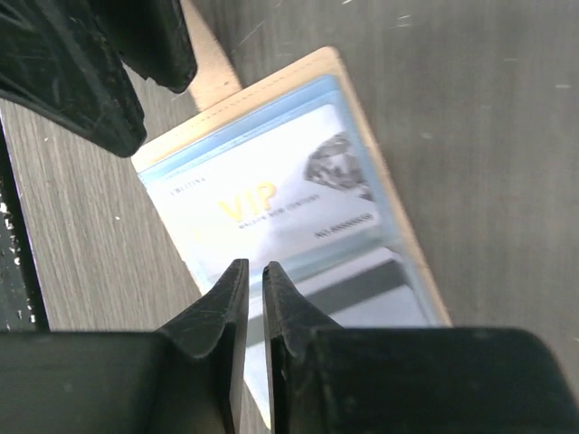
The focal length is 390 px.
| the surface at (275, 36) depth estimate | 160 millimeters. |
| the surface at (472, 175) vs the surface at (23, 415) nearer camera | The surface at (23, 415). |
| range to the surface at (316, 181) | 165 millimeters. |
| direct distance the surface at (472, 175)–the surface at (316, 181) | 63 millimeters. |
| distance camera to the surface at (383, 141) | 165 millimeters. |
| the surface at (560, 320) camera distance | 173 millimeters. |
| sensor-to-surface at (37, 82) distance | 87 millimeters. |
